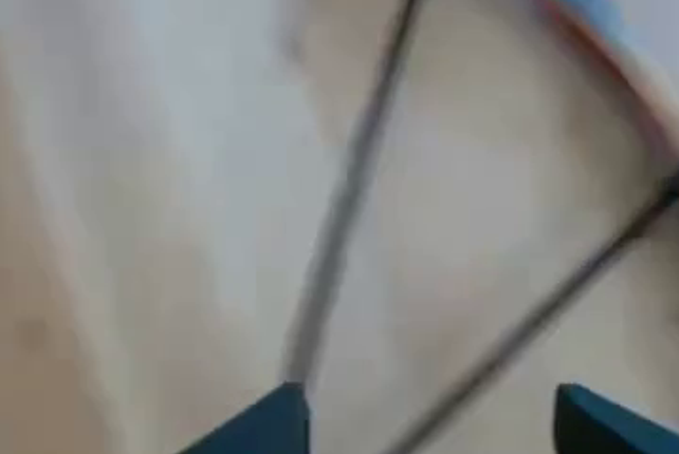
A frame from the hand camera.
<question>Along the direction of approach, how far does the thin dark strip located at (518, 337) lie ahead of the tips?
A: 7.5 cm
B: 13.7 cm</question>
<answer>A</answer>
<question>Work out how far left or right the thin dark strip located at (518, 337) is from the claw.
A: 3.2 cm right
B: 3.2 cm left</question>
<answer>A</answer>
